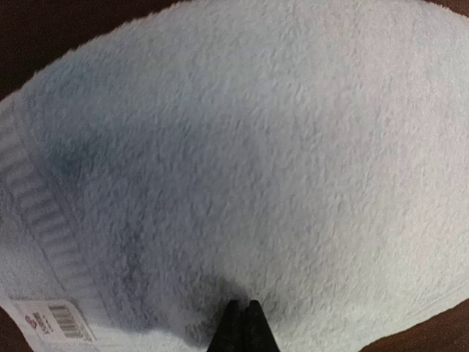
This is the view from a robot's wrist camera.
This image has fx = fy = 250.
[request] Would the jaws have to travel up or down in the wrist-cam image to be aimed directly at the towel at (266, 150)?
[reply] Up, as the camera sees it.
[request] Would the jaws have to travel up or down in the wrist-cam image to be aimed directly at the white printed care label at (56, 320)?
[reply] Down, as the camera sees it.
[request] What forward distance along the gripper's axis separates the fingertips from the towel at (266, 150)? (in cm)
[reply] The towel at (266, 150) is 1.1 centimetres ahead.
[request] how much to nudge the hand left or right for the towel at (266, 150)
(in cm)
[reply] My estimate is 0.7 centimetres right.
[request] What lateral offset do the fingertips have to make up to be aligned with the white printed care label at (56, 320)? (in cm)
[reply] Maybe 9.7 centimetres left.
